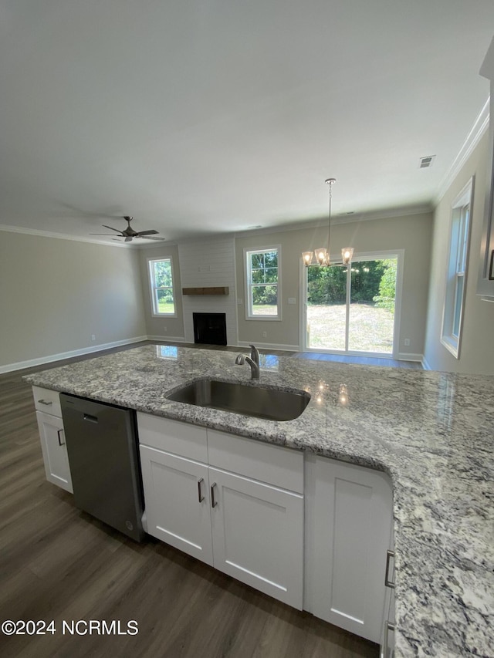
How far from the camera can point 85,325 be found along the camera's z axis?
6.39 meters

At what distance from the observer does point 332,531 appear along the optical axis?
1005mm

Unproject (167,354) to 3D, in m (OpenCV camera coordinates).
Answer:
(-0.66, 0.21, 2.25)

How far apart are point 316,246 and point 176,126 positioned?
3.96 m

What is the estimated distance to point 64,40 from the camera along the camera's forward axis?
142 centimetres

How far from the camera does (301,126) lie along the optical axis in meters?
2.21

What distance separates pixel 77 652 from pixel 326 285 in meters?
5.53

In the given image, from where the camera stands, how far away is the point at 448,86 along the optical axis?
70.4 inches

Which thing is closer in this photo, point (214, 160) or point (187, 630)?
point (187, 630)

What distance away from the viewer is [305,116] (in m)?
2.09

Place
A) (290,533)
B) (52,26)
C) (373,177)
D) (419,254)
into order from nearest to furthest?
(290,533)
(52,26)
(373,177)
(419,254)

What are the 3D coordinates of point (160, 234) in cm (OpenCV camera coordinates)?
(-193, -211, 600)

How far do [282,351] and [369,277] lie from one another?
2.32 meters

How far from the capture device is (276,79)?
67.9 inches

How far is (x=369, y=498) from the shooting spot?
919mm

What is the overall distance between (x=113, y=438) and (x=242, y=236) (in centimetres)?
558

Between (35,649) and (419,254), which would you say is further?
(419,254)

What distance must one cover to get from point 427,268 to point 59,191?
18.7 ft

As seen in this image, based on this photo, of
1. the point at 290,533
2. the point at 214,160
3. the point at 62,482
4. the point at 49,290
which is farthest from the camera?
the point at 49,290

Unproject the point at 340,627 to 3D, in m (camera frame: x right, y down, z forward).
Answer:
(0.39, 1.23, 1.11)

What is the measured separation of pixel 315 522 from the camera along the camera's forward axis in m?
1.03

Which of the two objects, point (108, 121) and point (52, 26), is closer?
point (52, 26)

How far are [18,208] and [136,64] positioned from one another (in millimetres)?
3633
